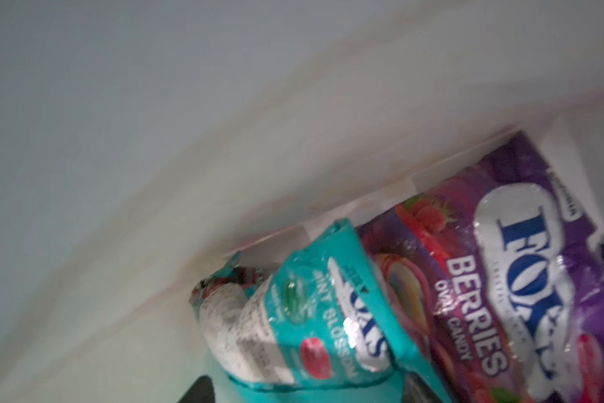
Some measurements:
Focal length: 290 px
how much to nudge the hand left or right for the purple packet
Report lengths in centimetres.
Answer:
I'd say 7.8 cm right.
Does the robot need to move its hand up or down, as its camera sees things, to point at the purple packet?
Answer:
Shift up.
What is the depth value of the purple packet, in centimetres?
Answer:
It's about 12.0 cm away.
